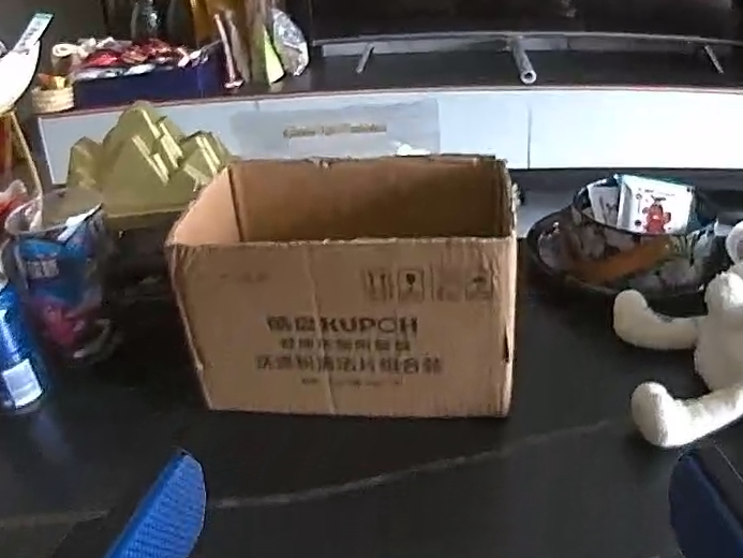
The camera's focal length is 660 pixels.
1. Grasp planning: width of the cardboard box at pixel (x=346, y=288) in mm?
234
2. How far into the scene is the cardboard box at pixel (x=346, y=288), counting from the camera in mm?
428
